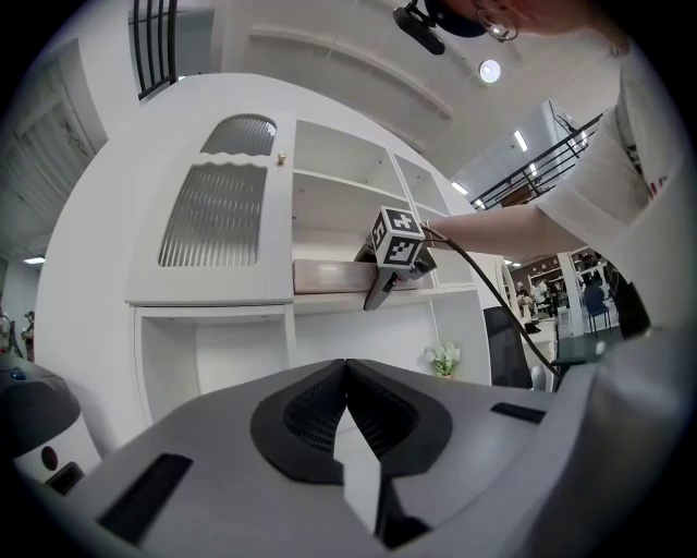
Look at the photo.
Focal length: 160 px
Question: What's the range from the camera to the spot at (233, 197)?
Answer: 25.4 cm

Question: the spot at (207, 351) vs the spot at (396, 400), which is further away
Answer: The spot at (207, 351)

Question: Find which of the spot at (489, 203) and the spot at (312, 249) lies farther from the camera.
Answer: The spot at (489, 203)

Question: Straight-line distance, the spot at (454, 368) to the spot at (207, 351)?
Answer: 93.1 cm

